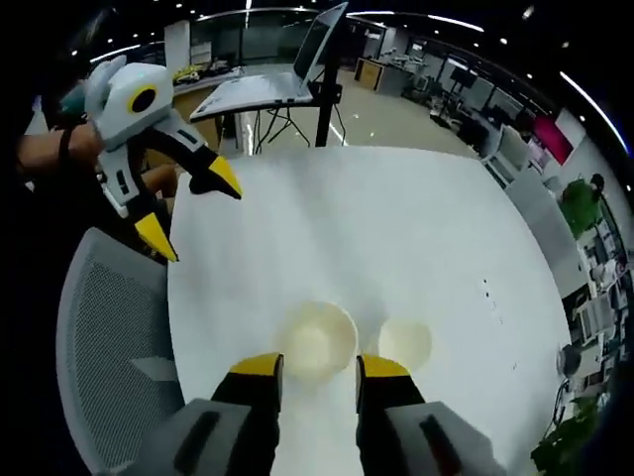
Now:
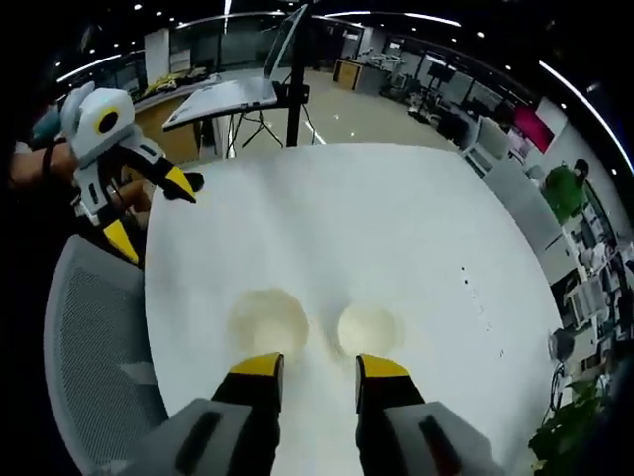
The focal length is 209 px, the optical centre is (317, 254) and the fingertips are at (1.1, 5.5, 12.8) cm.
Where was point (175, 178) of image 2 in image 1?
[220, 170]
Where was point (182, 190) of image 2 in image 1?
[227, 184]
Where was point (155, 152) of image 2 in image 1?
[195, 139]
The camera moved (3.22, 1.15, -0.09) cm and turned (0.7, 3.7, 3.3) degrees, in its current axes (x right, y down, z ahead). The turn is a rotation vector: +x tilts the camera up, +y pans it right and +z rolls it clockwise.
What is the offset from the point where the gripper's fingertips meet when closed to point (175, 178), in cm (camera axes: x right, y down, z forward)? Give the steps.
In image 1: (220, 170)
Lens distortion: too large to triangulate
Depth by eye ≈ 18.3 cm
Right of the camera ≈ -15.9 cm
Down from the camera ≈ -8.6 cm
From the fingertips = (right, down, depth) - fingertips = (-15.9, -8.6, 18.3) - (1.1, 5.5, 12.8) = (-17.0, -14.1, 5.5) cm
If I closed now, would that point be between the fingertips? no
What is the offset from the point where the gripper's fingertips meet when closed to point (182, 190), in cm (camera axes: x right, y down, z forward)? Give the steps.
In image 1: (227, 184)
Lens distortion: too large to triangulate
Depth by eye ≈ 19.2 cm
Right of the camera ≈ -15.3 cm
Down from the camera ≈ -7.2 cm
From the fingertips = (right, down, depth) - fingertips = (-15.3, -7.2, 19.2) - (1.1, 5.5, 12.8) = (-16.4, -12.7, 6.4) cm
If I closed now, would that point be between the fingertips? no
